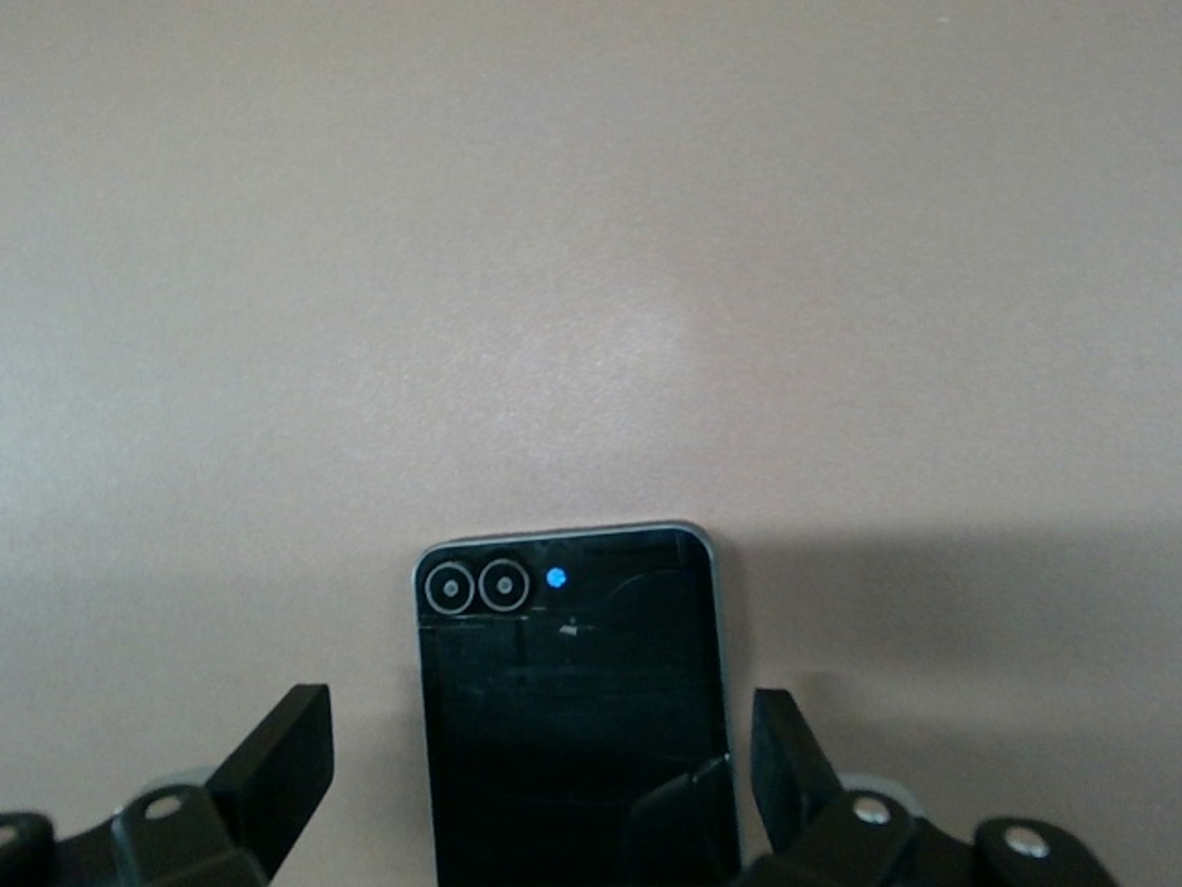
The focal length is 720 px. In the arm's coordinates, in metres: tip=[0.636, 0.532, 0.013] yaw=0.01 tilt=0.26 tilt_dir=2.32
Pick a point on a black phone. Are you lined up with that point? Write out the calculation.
Black phone: at (573, 647)
Where the gripper would land: (558, 695)
Offset right in the picture: about 0.004 m
Offset up in the picture: about 0.011 m
Picture right, in the arm's axes = (cos(yaw), sin(yaw)) = (cos(0.01), sin(0.01)) = (1.000, 0.010)
Picture up, in the arm's axes = (-sin(yaw), cos(yaw)) = (-0.010, 1.000)
Move = offset right * picture right + offset up * picture up = 0.004 * (1.000, 0.010) + 0.011 * (-0.010, 1.000) = (0.004, 0.011) m
Goal = tip + move = (0.636, 0.532) + (0.004, 0.011) = (0.640, 0.543) m
Distance to move = sqrt(0.004^2 + 0.011^2) = 0.012 m
Lined up (within 0.02 m)? 0.012 < 0.02, so yes
